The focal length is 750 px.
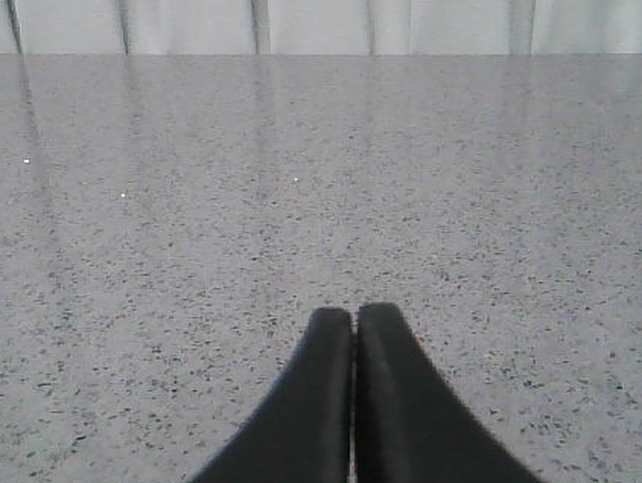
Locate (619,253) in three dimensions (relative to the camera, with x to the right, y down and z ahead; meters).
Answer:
(0.146, 0.006, 0.366)

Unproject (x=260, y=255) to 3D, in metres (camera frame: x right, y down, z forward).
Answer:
(-0.030, 0.007, 0.377)

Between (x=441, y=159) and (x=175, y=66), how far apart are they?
324 millimetres

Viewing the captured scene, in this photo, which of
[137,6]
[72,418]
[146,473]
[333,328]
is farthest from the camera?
[137,6]

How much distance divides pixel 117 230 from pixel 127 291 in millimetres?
65

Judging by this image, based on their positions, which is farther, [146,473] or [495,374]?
[495,374]

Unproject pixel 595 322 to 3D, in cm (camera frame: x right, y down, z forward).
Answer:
(11.5, 3.4, 31.7)

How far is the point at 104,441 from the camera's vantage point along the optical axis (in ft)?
0.884

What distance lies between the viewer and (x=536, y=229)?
15.37 inches

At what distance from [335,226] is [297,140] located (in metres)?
0.136

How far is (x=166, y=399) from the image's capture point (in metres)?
0.285

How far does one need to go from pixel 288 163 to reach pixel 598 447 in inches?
10.98

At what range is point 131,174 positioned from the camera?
0.475 meters

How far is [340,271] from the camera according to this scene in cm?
36.0

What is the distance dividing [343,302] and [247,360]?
0.180ft

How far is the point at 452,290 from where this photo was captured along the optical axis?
13.45 inches

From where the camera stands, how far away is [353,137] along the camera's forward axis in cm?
52.3

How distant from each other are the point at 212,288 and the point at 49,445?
100 millimetres

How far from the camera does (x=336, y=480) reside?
0.074 metres

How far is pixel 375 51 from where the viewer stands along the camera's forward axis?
0.723 m

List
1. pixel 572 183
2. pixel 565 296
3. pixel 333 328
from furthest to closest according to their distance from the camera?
pixel 572 183
pixel 565 296
pixel 333 328

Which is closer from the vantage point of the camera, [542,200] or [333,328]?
[333,328]
